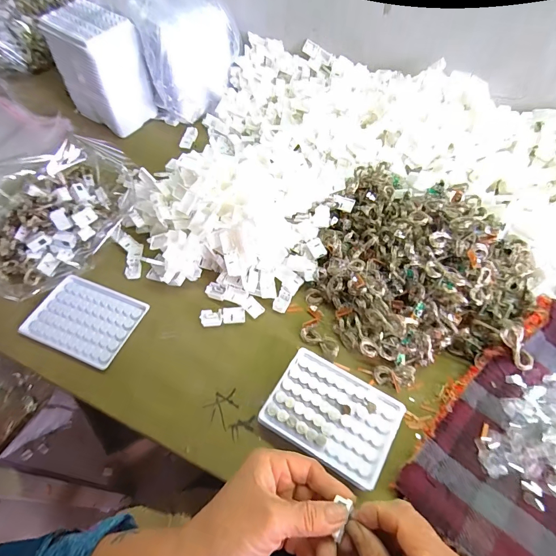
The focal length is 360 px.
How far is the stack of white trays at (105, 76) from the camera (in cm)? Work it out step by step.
Edge pixels: (73, 0), (134, 132)
Actual size ≈ 25.4 cm
Apparent size = √((134 - 73)² + (132 - 0)²) = 145 px
Distance = focal length · actual size / apparent size = 360 · 25.4 / 145 = 63.1 cm
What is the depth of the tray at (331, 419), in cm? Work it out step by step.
Edge pixels: (274, 386), (388, 454)
Actual size ≈ 14.1 cm
Apparent size = √((388 - 274)² + (454 - 386)²) = 133 px
Distance = focal length · actual size / apparent size = 360 · 14.1 / 133 = 38.2 cm
